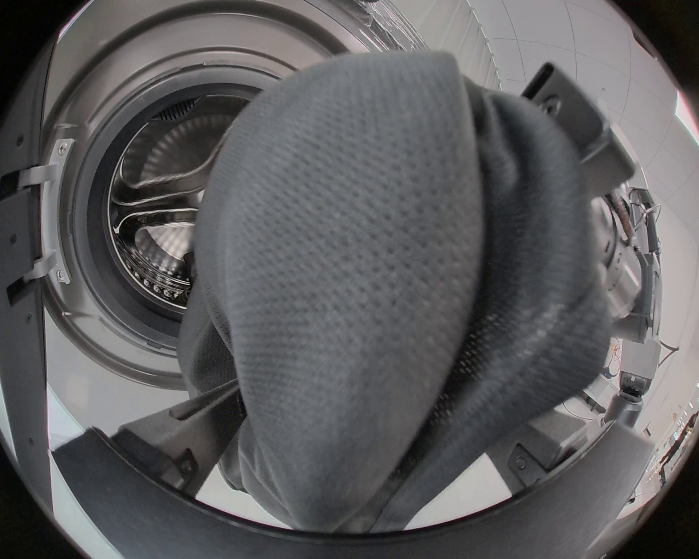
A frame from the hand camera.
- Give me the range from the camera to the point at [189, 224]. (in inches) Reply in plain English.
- The point at [189, 224] has a depth from the camera of 13.3 in.
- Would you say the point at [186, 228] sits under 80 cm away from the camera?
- Yes.
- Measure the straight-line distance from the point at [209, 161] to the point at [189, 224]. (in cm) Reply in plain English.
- The real-world distance between the point at [209, 161] and the point at [189, 224] is approximately 14.6 cm.
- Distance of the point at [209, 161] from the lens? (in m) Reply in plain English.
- The point at [209, 161] has a depth from the camera of 0.295 m.
